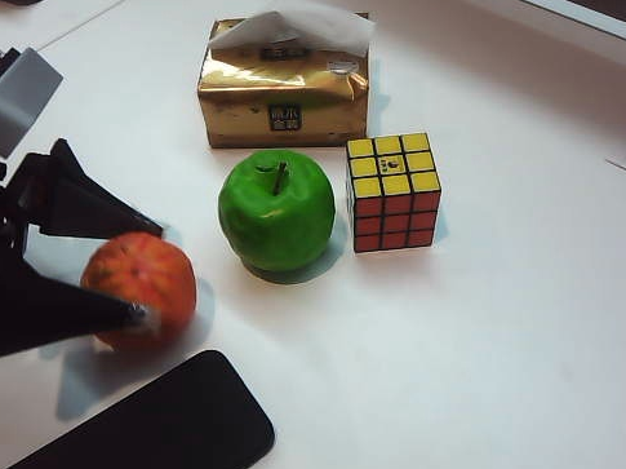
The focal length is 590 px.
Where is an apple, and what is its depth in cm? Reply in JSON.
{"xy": [278, 195], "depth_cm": 37.9}
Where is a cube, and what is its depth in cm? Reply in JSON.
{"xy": [393, 186], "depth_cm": 38.9}
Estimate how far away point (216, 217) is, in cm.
46.2
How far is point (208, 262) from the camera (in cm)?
43.8
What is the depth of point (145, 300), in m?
0.345
